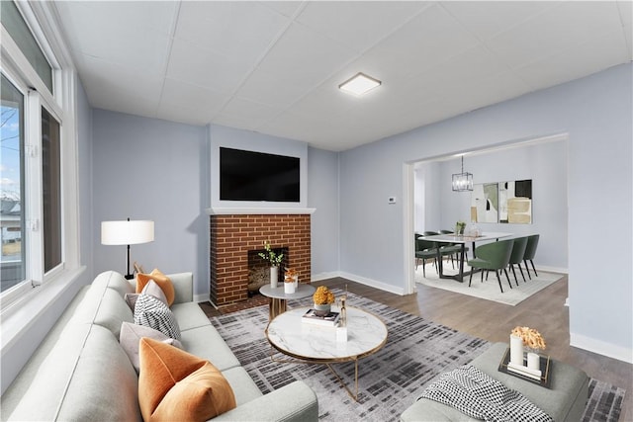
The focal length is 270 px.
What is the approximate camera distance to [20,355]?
111cm

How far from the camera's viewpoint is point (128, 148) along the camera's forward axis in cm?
349

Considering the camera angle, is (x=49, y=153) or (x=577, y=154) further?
(x=577, y=154)

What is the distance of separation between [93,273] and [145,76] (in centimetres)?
230

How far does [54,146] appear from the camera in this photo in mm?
2061

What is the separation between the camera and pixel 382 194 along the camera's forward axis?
15.3ft

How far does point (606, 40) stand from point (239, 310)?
14.2 feet

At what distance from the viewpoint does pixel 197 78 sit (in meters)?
2.55

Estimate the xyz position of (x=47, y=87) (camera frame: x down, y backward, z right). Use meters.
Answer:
(-0.90, -2.00, -1.95)

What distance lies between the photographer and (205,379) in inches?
38.5

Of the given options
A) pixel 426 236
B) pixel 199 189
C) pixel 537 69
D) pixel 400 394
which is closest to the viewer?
pixel 400 394

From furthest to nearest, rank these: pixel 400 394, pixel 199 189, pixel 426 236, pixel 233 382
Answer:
pixel 426 236
pixel 199 189
pixel 400 394
pixel 233 382

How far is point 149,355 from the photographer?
1.00 metres

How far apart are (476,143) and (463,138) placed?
0.18m

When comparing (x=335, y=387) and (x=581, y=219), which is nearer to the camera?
(x=335, y=387)

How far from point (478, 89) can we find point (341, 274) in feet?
12.6

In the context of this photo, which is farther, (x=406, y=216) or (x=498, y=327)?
(x=406, y=216)

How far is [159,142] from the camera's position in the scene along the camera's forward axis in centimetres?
371

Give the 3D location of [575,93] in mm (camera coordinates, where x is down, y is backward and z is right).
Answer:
(-1109, -2590, 2437)

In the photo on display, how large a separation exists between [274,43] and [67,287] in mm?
2176

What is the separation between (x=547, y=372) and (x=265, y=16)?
8.77ft

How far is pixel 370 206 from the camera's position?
4.87 metres

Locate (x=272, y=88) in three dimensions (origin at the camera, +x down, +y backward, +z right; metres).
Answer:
(-1.23, -2.75, -0.44)
